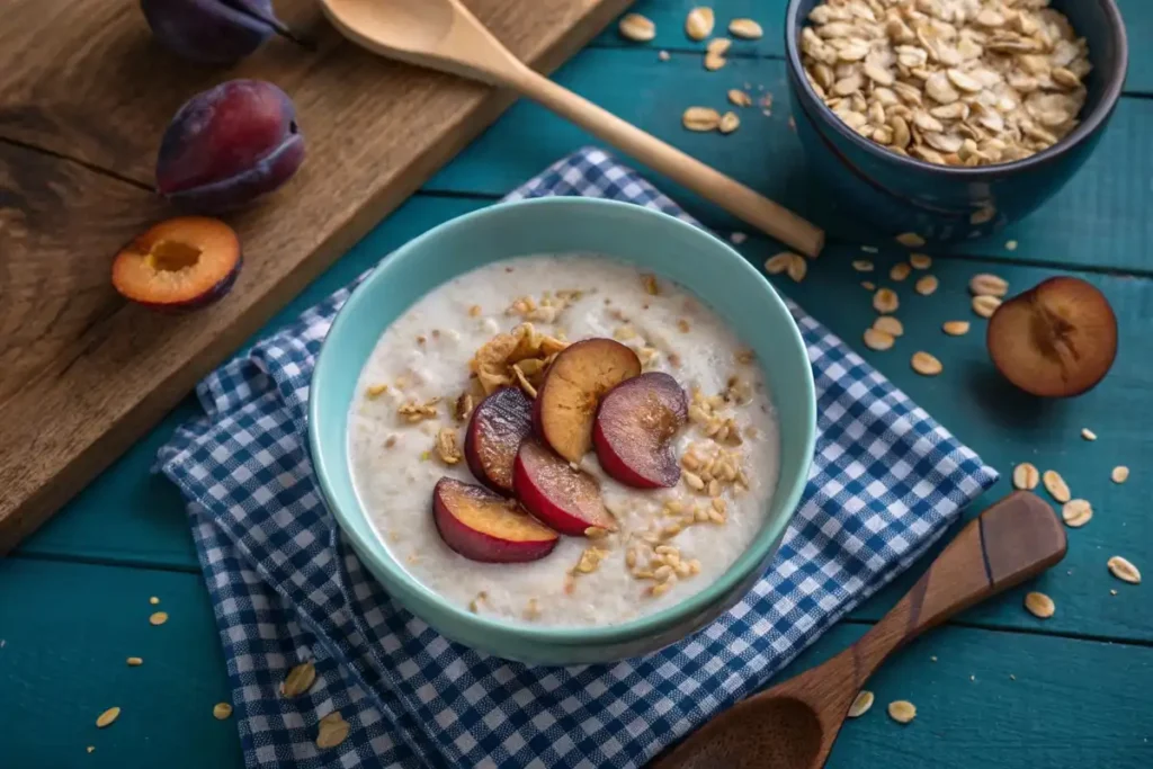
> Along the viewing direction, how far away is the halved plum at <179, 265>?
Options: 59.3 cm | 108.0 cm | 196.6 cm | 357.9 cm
59.3 cm
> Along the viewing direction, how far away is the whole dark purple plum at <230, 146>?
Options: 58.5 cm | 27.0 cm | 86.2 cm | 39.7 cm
58.5 cm
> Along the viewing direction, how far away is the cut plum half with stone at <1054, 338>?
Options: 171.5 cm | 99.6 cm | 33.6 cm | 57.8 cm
57.8 cm
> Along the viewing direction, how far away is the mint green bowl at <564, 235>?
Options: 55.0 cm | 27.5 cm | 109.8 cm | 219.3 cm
55.0 cm
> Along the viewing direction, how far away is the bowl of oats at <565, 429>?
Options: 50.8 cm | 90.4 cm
50.8 cm
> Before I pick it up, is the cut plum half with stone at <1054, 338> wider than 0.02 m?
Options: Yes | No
Yes
